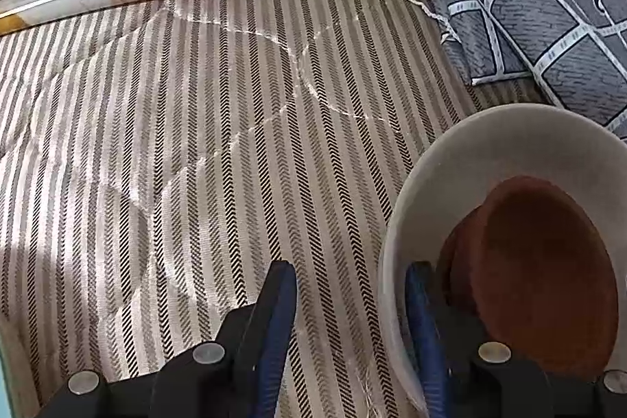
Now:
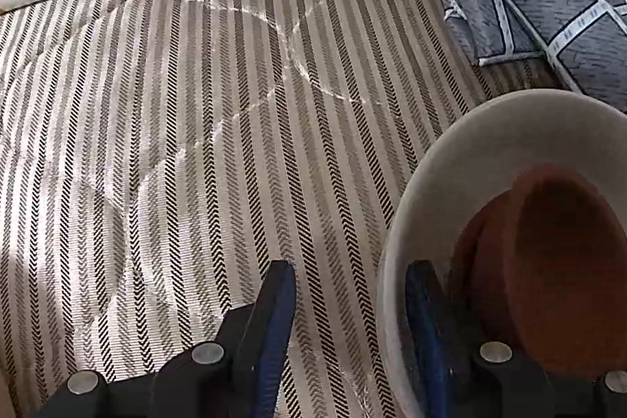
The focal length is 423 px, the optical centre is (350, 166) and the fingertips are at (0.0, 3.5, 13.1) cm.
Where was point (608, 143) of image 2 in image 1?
[587, 154]
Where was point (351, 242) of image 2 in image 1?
[355, 241]
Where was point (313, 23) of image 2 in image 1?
[321, 46]
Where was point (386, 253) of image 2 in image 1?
[385, 253]
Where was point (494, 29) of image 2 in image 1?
[486, 51]
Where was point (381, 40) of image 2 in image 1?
[383, 62]
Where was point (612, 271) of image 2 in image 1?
[591, 274]
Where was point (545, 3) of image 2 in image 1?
[531, 27]
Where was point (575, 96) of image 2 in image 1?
[554, 110]
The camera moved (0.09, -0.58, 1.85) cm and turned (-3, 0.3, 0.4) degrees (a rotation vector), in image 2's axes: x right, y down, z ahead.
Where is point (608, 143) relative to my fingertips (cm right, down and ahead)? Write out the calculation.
In image 1: (587, 154)
Lens distortion: too large to triangulate
Estimated depth ≈ 12.4 cm
Right of the camera ≈ 8.8 cm
Down from the camera ≈ -0.8 cm
Offset = (right, down, depth) − fingertips = (8.8, -0.8, 12.4) − (0.0, 3.5, 13.1) = (8.8, -4.3, -0.7) cm
Is that point where the fingertips would close? no
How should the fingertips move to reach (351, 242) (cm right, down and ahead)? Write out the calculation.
In image 1: (355, 241)
Lens distortion: small
Without the rotation = (355, 241) rotated by (3, -0.3, -0.4) degrees = (353, 218)
Disparity in y = 218 − 242 = -24 px
Pixels from centre = 218 − 166 = 52 px
Depth = (focal length × move down − pixels from centre × move ahead) / disparity = (423 × (-0.58) − 52 × 1.85) / (-24) = (-245.34 − 96.2) / (-24) = -341.54 / (-24) = 14.2 cm
Right of the camera = (x − centre x) × depth / focal length = (351 − 350) × 14.2 / 423 = 0.0 cm
Down from the camera = (y − centre y) × depth / focal length = (242 − 166) × 14.2 / 423 = 2.6 cm
Offset = (right, down, depth) − fingertips = (0.0, 2.6, 14.2) − (0.0, 3.5, 13.1) = (0.0, -0.9, 1.1) cm
Is that point where the fingertips would close? maybe
